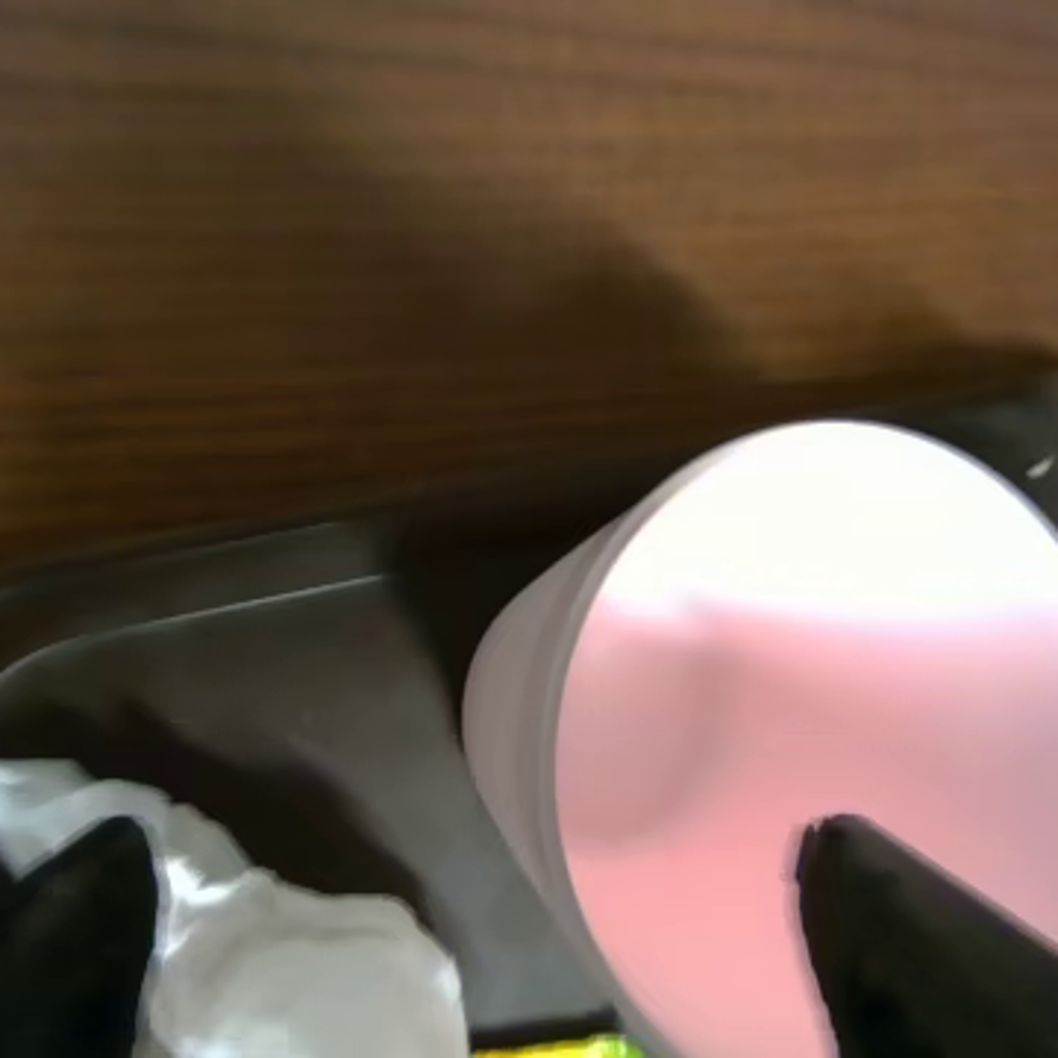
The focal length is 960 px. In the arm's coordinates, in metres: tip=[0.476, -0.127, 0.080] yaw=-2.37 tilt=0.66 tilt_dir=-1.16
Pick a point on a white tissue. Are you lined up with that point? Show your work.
White tissue: at (295, 974)
Going straight down, the gripper lands at: (355, 782)
Gap right in the picture ≈ -0.013 m
Gap up in the picture ≈ -0.022 m
Picture right, in the arm's axes = (cos(yaw), sin(yaw)) = (cos(-2.37), sin(-2.37)) = (-0.717, -0.697)
Picture up, in the arm's axes = (-sin(yaw), cos(yaw)) = (0.697, -0.717)
Move = gap right × picture right + gap up × picture up = -0.013 × (-0.717, -0.697) + (-0.022) × (0.697, -0.717) = (-0.006, 0.025) m
Target = tip + move = (0.476, -0.127) + (-0.006, 0.025) = (0.470, -0.102) m
Length of the move = √((-0.006)² + 0.025²) = 0.026 m
Lined up (within 0.02 m)? 0.026 ≥ 0.02, so no
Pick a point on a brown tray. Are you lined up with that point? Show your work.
Brown tray: at (230, 665)
Going straight down, the gripper lands at: (355, 782)
Gap right in the picture ≈ -0.023 m
Gap up in the picture ≈ 0.021 m
Picture right, in the arm's axes = (cos(yaw), sin(yaw)) = (cos(-2.37), sin(-2.37)) = (-0.717, -0.697)
Picture up, in the arm's axes = (-sin(yaw), cos(yaw)) = (0.697, -0.717)
Move = gap right × picture right + gap up × picture up = -0.023 × (-0.717, -0.697) + 0.021 × (0.697, -0.717) = (0.031, 0.001) m
Target = tip + move = (0.476, -0.127) + (0.031, 0.001) = (0.507, -0.126) m
Length of the move = √(0.031² + 0.001²) = 0.031 m
Lined up (within 0.02 m)? 0.031 ≥ 0.02, so no
